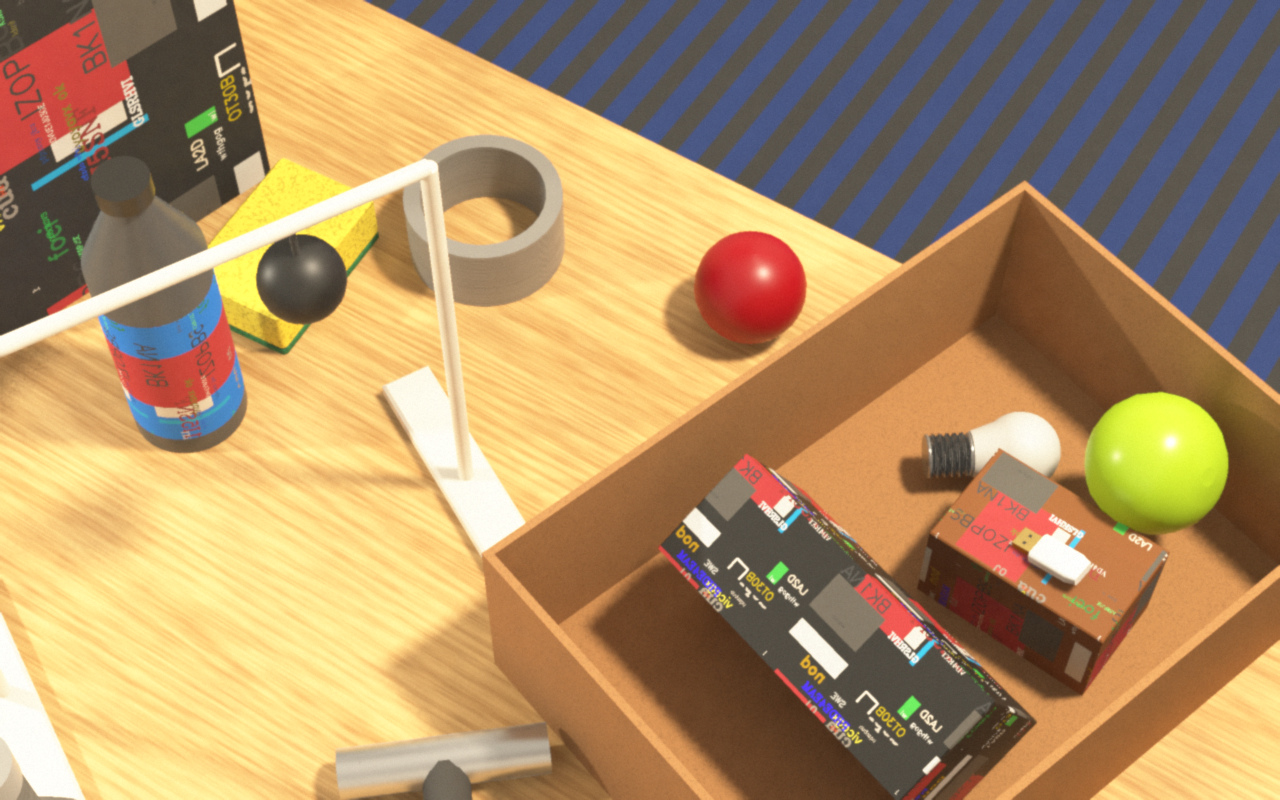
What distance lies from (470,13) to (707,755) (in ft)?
4.926

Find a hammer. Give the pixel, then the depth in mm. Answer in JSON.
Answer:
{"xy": [443, 762], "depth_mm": 1104}

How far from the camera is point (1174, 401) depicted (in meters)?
1.127

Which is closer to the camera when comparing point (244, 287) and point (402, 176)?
point (402, 176)

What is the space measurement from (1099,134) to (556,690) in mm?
1461

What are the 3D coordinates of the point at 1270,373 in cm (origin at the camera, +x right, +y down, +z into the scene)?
(64.5, -2.7, 219.0)

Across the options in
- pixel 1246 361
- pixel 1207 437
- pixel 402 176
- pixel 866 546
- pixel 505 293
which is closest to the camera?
pixel 402 176

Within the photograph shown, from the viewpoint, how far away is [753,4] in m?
2.481

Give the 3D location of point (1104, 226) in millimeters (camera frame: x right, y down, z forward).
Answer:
(498, -186, 2297)

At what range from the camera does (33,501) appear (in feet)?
4.008

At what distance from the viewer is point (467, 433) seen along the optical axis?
46.40 inches

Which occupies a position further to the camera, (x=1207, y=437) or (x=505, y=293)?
(x=505, y=293)

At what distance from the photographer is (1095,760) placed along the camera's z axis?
1061 millimetres

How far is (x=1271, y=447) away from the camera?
114.1 centimetres

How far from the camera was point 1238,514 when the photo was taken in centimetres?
120.1

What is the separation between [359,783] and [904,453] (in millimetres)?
366

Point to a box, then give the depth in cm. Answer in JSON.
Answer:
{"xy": [1027, 593], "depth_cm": 111.5}

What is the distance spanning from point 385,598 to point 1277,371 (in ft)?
4.225

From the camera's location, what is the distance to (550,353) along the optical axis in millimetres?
1280
